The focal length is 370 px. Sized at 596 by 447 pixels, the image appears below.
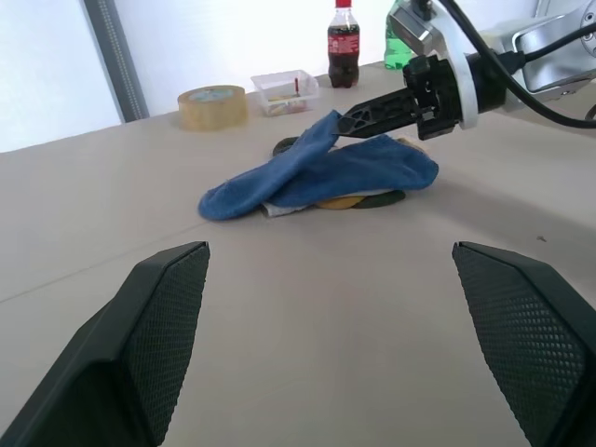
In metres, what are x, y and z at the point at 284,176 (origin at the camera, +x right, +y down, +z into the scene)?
(-0.015, -0.051, 0.361)

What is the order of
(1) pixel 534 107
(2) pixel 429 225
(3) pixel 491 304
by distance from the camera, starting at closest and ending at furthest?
(3) pixel 491 304 < (1) pixel 534 107 < (2) pixel 429 225

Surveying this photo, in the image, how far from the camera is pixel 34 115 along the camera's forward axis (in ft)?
2.468

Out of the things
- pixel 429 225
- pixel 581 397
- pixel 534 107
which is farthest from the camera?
pixel 429 225

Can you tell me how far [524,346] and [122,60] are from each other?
3.033 feet

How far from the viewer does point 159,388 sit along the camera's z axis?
6.9 centimetres

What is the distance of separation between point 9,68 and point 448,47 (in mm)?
828

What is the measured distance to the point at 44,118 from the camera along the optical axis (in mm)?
763

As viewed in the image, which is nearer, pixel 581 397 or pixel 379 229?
pixel 581 397

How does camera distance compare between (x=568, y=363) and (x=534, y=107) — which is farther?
(x=534, y=107)

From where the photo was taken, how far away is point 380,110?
1.022ft

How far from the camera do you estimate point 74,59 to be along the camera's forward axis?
2.468 feet

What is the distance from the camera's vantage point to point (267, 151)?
0.502 metres

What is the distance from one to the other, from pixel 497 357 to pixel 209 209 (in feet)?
1.038

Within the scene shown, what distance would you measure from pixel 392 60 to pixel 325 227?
628 millimetres

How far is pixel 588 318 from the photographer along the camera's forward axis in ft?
0.203

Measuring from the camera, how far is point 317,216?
0.357m

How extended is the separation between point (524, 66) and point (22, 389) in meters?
0.409

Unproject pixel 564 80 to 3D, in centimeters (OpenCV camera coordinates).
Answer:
(19.6, -11.0, 26.6)

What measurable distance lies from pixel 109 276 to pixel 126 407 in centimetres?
27.8

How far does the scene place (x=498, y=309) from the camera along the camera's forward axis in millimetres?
81

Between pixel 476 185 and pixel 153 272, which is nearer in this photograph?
pixel 153 272

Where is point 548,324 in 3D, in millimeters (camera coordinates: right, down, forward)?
(45, 17, 65)
